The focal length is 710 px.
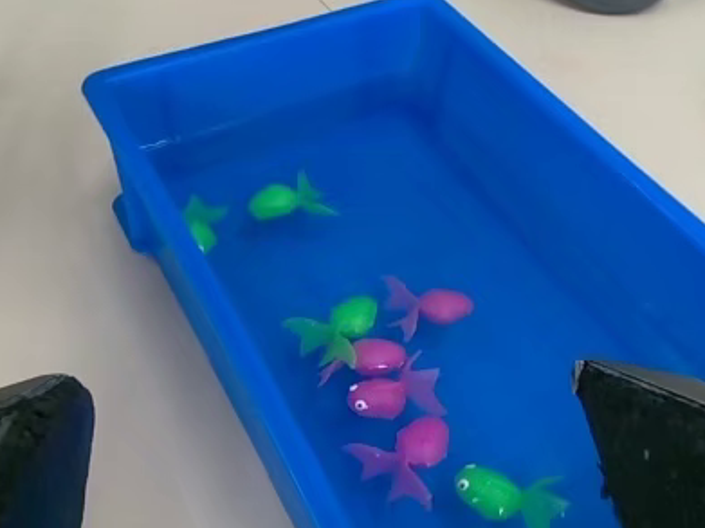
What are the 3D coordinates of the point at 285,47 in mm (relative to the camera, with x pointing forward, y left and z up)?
(355, 34, 106)

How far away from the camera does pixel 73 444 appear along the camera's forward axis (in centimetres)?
8.3

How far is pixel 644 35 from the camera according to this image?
1.809 ft

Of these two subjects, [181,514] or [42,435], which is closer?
[42,435]

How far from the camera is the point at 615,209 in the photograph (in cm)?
31.4

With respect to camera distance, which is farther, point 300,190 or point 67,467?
point 300,190

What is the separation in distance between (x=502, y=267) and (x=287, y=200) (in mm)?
111

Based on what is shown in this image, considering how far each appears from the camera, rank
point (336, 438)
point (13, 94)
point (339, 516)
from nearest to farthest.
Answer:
point (339, 516)
point (336, 438)
point (13, 94)

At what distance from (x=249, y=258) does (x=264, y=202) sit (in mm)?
33

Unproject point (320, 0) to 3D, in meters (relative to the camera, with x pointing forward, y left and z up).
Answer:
(0.527, 0.025, 0.190)

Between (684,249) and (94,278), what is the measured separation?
0.261 metres

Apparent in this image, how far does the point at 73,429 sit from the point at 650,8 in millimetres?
596

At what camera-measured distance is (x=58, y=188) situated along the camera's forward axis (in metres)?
0.373

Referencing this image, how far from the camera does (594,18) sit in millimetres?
556

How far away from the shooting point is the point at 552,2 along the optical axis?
0.569m

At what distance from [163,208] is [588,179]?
0.184 meters

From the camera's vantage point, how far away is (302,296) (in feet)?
1.065

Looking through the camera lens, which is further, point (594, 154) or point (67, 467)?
point (594, 154)

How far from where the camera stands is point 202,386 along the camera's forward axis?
0.296m

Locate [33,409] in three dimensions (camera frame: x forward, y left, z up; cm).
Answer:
(7.6, 3.6, -1.7)

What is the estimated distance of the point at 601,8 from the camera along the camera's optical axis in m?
0.558

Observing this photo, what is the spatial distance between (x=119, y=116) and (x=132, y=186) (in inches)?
1.21

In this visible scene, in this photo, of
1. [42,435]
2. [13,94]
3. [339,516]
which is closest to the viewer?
[42,435]
